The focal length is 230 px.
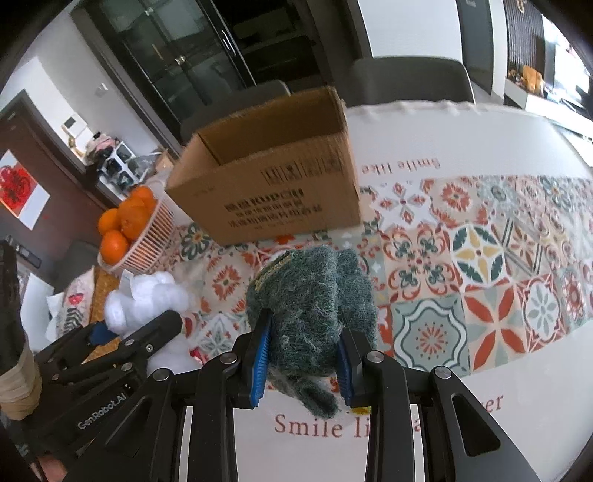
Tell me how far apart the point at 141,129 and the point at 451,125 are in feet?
6.173

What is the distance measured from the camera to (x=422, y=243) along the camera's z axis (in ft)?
0.886

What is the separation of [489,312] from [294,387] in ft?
0.829

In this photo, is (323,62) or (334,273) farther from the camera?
(323,62)

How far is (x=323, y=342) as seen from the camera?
8.9cm

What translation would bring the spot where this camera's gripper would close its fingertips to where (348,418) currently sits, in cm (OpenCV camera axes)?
(5.2, 14.2, 7.0)

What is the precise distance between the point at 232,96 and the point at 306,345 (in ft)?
2.156

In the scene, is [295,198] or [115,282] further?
[115,282]

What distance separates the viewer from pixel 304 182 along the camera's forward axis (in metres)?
0.241

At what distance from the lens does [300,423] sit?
211mm

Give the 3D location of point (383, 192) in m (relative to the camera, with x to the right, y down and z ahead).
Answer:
(0.130, -0.098, 0.328)

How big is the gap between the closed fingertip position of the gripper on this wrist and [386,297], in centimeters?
16.1

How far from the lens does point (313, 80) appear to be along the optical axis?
2299 mm

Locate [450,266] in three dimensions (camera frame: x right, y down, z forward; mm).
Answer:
(189, 14, 242)

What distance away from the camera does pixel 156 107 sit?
45.78 inches

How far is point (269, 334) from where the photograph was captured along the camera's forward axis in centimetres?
9.8

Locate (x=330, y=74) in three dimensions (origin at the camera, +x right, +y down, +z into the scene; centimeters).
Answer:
(20.9, -122.7, 118.1)

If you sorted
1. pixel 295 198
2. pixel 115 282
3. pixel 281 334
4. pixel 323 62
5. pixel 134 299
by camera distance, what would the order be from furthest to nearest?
pixel 323 62
pixel 115 282
pixel 295 198
pixel 134 299
pixel 281 334

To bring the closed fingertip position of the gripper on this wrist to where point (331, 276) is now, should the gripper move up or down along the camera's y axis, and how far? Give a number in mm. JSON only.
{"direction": "up", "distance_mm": 27}

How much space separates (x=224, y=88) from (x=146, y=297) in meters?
1.568

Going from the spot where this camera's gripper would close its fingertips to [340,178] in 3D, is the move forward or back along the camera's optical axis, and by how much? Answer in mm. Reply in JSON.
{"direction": "forward", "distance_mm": 104}

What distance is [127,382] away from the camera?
7.2cm

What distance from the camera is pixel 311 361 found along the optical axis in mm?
89

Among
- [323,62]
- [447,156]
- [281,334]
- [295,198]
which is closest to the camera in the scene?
[281,334]

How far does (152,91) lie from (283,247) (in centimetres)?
169.1

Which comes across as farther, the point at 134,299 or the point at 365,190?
the point at 365,190

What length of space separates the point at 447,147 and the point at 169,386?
495 millimetres
